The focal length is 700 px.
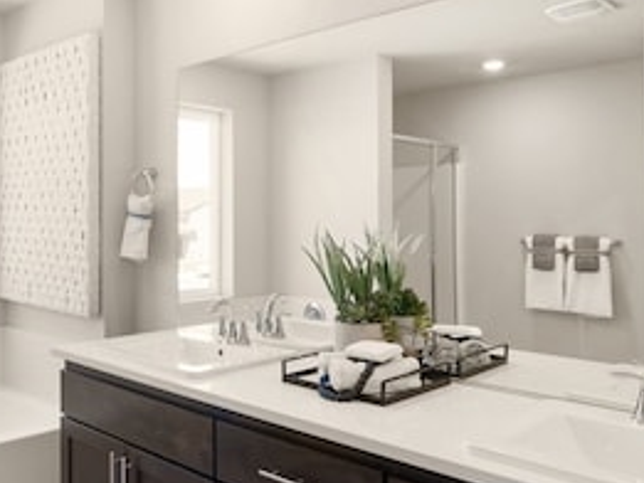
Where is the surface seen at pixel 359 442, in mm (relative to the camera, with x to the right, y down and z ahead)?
(67, 419, 1482)

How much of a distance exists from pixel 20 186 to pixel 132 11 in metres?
1.08

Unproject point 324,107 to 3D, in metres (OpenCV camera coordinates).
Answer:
(-0.01, -0.45, 2.35)

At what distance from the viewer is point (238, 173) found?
2.64 metres

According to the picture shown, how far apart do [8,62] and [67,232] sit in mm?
1120

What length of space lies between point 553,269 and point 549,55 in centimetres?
56

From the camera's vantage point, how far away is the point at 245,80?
262 centimetres

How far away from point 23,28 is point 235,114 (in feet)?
5.31

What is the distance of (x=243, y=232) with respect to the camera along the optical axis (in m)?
2.63

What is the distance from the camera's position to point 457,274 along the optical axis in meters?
2.07

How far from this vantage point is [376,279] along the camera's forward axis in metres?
2.12

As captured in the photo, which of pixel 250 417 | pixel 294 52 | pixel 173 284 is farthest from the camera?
pixel 173 284

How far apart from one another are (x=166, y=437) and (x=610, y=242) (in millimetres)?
1285

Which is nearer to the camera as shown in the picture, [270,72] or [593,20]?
[593,20]

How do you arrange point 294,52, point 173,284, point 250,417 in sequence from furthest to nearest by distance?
point 173,284
point 294,52
point 250,417

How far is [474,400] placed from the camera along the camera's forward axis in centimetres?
178

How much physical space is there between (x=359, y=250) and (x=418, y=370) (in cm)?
48

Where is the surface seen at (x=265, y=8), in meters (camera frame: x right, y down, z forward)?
(-0.22, -0.85, 2.52)

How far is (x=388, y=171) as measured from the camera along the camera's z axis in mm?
2171

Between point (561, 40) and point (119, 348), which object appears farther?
point (119, 348)

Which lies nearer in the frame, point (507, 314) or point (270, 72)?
point (507, 314)

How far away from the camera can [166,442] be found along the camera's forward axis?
6.44 feet

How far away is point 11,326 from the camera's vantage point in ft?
11.9
